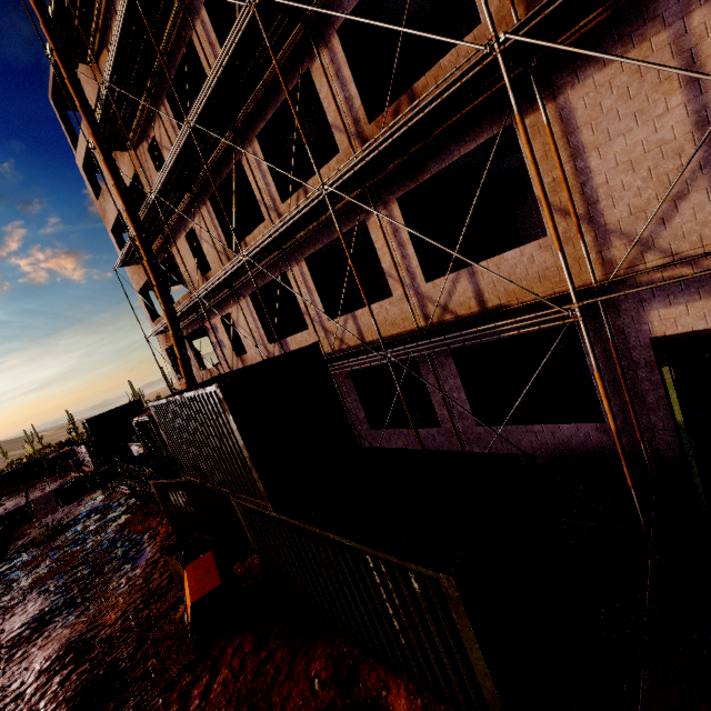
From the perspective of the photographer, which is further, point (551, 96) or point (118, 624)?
point (118, 624)

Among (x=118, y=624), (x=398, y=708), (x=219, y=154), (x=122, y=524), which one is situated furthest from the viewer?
(x=122, y=524)

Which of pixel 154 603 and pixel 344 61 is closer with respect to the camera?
pixel 344 61

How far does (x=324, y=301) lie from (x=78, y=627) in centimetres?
1179

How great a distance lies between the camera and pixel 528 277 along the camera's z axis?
24.2ft

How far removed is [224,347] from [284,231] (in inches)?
359

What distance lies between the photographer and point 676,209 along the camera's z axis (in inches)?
221

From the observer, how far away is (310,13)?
27.1 feet

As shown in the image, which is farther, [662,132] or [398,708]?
[662,132]

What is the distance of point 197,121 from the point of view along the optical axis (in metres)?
10.4

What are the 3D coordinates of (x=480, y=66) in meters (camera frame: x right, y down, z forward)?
(1.83, -4.23, 5.19)

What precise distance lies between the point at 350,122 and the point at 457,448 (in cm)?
905

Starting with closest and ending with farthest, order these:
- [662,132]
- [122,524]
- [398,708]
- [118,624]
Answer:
[398,708], [662,132], [118,624], [122,524]

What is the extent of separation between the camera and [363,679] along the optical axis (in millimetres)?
5715

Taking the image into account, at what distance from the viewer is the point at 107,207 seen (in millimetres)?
21281

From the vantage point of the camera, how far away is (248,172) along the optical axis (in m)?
12.0

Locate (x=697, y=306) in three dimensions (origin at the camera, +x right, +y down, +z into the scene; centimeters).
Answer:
(562, -81, 585)

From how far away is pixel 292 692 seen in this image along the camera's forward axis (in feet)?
19.7

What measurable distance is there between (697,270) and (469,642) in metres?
6.44

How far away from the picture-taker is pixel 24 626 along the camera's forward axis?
11.2 metres

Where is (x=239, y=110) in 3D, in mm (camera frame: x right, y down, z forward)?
(-3472, -7327, 10633)

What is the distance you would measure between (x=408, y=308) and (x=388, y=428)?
4.35 m

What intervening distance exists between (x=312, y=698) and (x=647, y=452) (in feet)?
24.2
